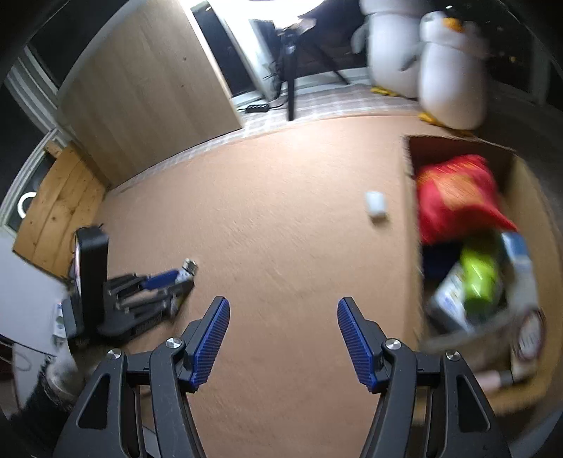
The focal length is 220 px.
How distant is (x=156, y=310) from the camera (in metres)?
0.188

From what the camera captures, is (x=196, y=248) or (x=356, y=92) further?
(x=356, y=92)

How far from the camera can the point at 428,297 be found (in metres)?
0.165

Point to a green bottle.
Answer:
[480,278]

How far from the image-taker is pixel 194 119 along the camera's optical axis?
404mm

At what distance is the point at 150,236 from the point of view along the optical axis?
35.9cm

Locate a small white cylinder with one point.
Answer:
[375,207]

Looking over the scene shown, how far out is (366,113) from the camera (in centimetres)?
31.4

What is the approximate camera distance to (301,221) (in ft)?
0.843

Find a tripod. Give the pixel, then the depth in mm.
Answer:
(290, 70), 311 mm

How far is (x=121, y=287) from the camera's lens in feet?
0.714

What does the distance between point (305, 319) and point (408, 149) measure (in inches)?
8.39

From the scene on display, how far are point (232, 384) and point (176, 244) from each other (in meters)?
0.227

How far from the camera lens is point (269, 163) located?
1.071ft

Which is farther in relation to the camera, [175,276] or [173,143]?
[173,143]

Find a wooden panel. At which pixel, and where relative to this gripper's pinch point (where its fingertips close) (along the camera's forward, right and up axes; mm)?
[148,88], offset (200, -310, 394)

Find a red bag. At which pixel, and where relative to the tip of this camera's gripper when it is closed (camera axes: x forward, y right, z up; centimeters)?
(454, 197), offset (0.3, 13.8, 7.4)

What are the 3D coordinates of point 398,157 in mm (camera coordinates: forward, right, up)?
(251, 159, 119)

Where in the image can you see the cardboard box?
(410,166)

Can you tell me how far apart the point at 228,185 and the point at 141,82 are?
366 mm

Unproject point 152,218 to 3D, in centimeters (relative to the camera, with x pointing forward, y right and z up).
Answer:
(38.3, -26.4, 5.2)

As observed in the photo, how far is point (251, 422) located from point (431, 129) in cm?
46.7

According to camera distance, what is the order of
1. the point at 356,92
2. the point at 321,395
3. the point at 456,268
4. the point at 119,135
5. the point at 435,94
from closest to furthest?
the point at 456,268 < the point at 321,395 < the point at 435,94 < the point at 356,92 < the point at 119,135
